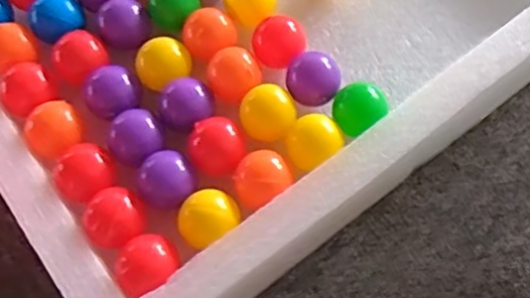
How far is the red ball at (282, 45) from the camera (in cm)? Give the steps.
Edge pixels: (251, 41), (306, 41)
True size: about 3.8 cm
Apparent size = 306 - 251 = 55 px
Focal length: about 640 px
Depth = focal length * true size / apparent size = 640 * 3.8 / 55 = 44.2 cm
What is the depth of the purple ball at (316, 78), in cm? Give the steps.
Edge pixels: (313, 50), (313, 107)
True size: about 3.8 cm
Apparent size = 107 - 50 = 57 px
Depth = focal length * true size / apparent size = 640 * 3.8 / 57 = 42.7 cm
